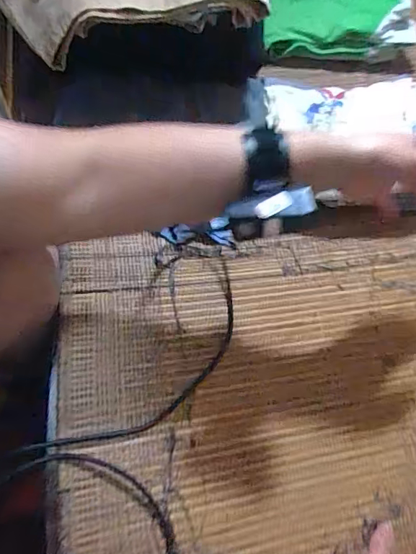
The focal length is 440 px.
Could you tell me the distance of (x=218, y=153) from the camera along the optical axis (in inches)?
13.52

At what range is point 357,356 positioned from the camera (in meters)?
0.519

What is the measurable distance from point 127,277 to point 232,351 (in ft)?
0.478

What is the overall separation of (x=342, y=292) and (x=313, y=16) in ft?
1.440

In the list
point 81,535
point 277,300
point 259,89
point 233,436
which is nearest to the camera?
point 81,535

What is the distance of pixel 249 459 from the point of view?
1.528ft

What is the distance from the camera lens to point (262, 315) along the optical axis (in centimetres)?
52.5

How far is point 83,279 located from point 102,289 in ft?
0.073

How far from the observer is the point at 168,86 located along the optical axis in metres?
0.605

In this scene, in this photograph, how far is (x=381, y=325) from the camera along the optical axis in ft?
1.754

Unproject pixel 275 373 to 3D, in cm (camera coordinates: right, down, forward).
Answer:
(7.7, 10.8, 50.2)

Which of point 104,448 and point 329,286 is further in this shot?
point 329,286

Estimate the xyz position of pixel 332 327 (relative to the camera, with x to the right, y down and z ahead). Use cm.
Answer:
(15.2, 6.1, 53.0)

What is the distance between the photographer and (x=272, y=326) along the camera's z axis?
20.60 inches

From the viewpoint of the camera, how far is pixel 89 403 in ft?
1.482

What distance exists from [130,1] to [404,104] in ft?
1.303

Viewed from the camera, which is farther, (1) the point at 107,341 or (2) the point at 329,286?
(2) the point at 329,286

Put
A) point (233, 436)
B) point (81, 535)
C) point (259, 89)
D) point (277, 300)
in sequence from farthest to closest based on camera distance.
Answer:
point (259, 89), point (277, 300), point (233, 436), point (81, 535)

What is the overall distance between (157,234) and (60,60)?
208mm

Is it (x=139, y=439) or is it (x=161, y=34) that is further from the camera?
(x=161, y=34)

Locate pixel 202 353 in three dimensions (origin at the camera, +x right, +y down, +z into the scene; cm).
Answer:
(-0.4, 8.4, 49.7)

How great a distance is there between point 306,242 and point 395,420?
0.234 metres

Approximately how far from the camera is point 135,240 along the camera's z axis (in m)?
0.525
